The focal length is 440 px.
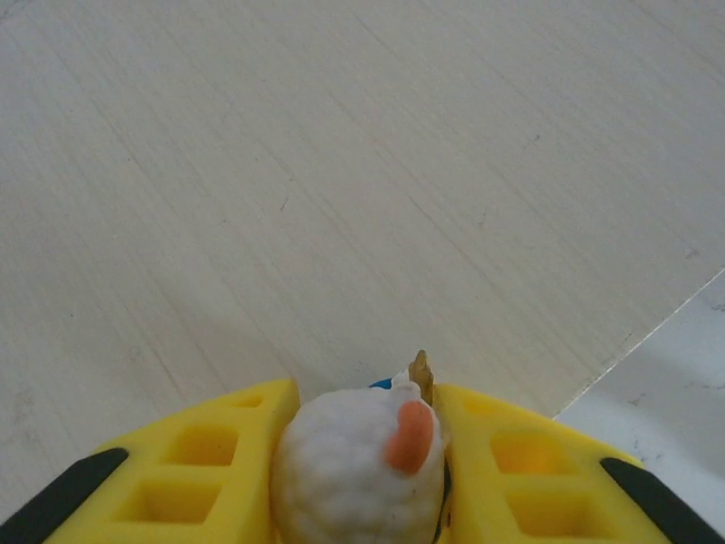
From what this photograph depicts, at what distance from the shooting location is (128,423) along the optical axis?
4.38 inches

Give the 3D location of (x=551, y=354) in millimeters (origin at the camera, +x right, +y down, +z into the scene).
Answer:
(45, 20, 104)

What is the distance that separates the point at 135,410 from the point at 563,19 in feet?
0.512

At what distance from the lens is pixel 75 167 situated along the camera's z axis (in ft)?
0.427

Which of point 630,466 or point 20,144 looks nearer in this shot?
point 630,466

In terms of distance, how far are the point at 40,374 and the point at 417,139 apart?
4.67 inches

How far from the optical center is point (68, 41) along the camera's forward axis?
0.141m

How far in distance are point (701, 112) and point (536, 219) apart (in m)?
0.052

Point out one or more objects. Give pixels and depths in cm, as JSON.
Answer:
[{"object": "shelf", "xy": [340, 170], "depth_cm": 12.0}]

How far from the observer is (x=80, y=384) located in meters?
0.115

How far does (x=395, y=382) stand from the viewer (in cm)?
9.9

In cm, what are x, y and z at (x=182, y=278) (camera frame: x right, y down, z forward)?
(-4.8, 0.2, 11.8)

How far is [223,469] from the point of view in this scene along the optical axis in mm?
60

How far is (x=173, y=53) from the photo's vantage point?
135 mm

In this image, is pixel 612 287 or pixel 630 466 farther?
pixel 612 287

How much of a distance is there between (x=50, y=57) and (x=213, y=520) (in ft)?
0.509

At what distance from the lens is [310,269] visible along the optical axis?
11.5 centimetres
